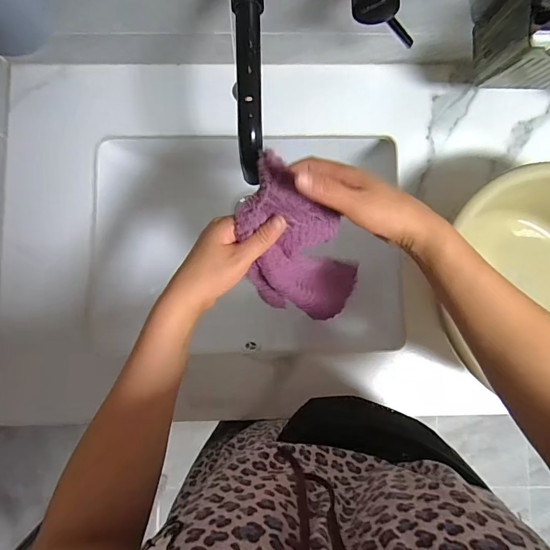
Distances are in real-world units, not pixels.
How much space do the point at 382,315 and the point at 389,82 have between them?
0.336m

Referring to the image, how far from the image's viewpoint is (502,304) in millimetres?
318

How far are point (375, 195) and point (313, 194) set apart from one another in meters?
0.054

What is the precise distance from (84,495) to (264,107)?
46.9 cm

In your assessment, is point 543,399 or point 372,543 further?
point 543,399

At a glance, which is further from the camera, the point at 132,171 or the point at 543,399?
the point at 132,171

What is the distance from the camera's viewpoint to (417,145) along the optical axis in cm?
56.5

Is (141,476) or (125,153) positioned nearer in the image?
(141,476)

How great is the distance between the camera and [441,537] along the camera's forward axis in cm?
22.2

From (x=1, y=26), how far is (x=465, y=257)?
17.12 inches

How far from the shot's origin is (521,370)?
315 millimetres

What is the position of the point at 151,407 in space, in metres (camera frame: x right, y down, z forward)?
(-0.107, 0.113, 0.352)

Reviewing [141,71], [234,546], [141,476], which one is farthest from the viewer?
[141,71]

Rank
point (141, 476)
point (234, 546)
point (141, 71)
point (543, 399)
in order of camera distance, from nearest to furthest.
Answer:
point (234, 546)
point (543, 399)
point (141, 476)
point (141, 71)

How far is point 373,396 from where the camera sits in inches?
21.06

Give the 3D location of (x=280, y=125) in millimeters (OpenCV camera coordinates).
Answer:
(8, -206, 545)

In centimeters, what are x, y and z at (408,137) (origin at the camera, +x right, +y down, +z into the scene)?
(18.9, -19.6, 56.4)

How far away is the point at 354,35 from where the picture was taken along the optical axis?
0.498m

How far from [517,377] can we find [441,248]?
0.114m

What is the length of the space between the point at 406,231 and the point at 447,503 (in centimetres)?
19.6

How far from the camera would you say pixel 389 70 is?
564 mm

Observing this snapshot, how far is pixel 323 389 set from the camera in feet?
1.767

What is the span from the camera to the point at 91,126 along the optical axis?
54.1 centimetres
